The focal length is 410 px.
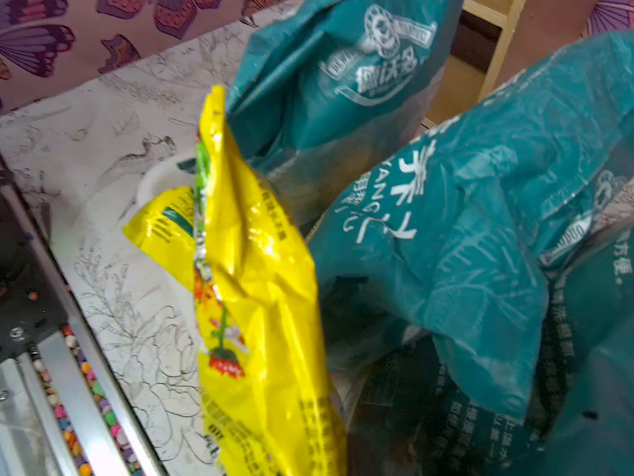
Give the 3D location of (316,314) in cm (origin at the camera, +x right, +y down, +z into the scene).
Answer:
(0.0, 1.4, 8.0)

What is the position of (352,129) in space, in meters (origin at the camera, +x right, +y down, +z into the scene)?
(0.020, -0.058, 0.231)

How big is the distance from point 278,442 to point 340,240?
130mm

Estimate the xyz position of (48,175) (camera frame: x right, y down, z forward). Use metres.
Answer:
(-0.325, -0.072, 0.507)

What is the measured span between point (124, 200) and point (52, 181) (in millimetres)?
97

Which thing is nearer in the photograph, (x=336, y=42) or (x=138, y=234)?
(x=336, y=42)

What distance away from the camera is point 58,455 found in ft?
1.112

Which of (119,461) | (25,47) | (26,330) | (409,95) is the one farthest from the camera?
(25,47)

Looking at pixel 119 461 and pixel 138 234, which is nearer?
pixel 138 234

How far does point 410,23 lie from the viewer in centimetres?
21.1

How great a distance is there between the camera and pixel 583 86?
0.548 feet

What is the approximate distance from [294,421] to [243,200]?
0.139 ft

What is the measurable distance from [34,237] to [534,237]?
0.495 meters

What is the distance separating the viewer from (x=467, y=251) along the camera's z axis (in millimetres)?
122

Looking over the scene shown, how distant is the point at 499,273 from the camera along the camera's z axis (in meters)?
0.113

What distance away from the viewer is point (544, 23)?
1.433ft

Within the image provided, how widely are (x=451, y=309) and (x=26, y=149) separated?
59.7cm

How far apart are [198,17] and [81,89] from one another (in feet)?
0.838

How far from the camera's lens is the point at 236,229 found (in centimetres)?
8.5

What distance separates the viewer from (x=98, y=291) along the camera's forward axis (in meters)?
0.421

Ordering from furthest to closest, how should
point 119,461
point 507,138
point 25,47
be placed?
point 25,47 > point 119,461 > point 507,138

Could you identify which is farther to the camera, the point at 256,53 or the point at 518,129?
the point at 256,53

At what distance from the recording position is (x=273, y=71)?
0.645ft
